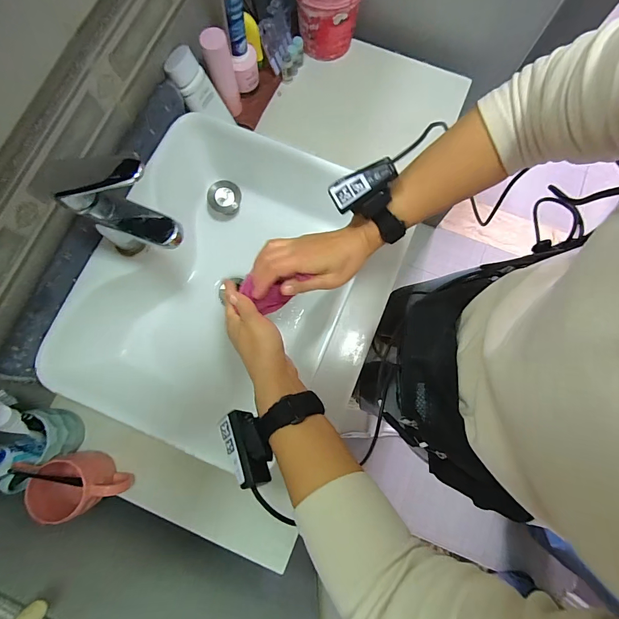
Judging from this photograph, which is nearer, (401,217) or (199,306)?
(401,217)

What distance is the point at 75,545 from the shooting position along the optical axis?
49.5 centimetres

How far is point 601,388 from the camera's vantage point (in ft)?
0.584

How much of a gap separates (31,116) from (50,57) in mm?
334

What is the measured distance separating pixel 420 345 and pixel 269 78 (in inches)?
25.34

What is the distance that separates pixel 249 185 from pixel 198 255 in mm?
155

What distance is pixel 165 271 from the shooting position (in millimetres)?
606

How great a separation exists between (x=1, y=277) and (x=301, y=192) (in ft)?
1.417

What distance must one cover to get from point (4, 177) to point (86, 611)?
51.8 centimetres

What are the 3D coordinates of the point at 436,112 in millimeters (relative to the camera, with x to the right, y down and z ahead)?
(269, -418, 738)

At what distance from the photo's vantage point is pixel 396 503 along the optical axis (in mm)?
1248

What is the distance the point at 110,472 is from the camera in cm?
53.4

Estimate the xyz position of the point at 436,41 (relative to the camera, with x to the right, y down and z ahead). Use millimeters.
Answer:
(263, -557, 724)

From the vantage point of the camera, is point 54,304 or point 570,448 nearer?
point 570,448

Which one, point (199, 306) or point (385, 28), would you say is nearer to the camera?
point (199, 306)

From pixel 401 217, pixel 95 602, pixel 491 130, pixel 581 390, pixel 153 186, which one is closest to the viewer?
pixel 581 390

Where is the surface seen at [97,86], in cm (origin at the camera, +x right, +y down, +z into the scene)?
(-27.3, -28.7, 44.9)

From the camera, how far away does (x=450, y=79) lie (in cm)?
74.3

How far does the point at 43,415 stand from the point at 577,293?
0.651 meters

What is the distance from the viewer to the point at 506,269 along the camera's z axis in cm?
43.6

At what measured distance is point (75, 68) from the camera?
0.409 m

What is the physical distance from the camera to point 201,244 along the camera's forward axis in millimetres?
628

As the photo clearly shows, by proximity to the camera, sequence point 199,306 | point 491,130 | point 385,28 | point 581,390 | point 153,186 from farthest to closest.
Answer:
point 385,28 → point 199,306 → point 153,186 → point 491,130 → point 581,390
